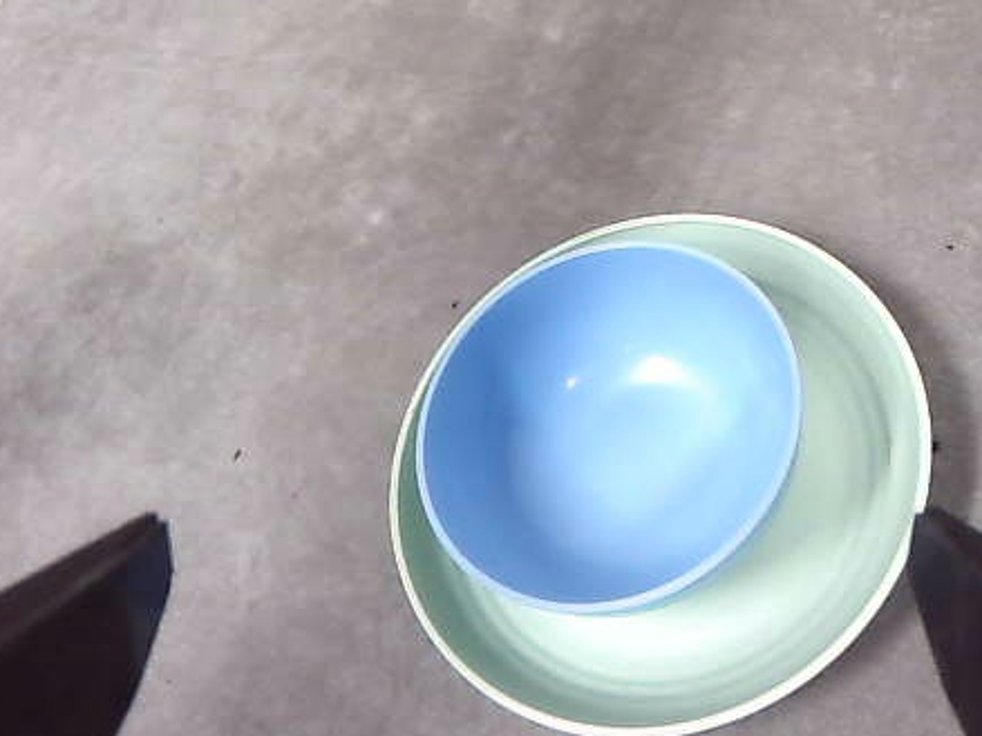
[request] Checking: how far is the green plate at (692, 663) from my camera right now?
[reply] around 0.343 m
[request] Checking: how far is the blue bowl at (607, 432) from my camera right now?
[reply] around 0.396 m
[request] I need to line up with the green plate. How far sideways?
[reply] 0.051 m right
[request] The gripper must shift which way to line up with the blue bowl, left or right?
[reply] right
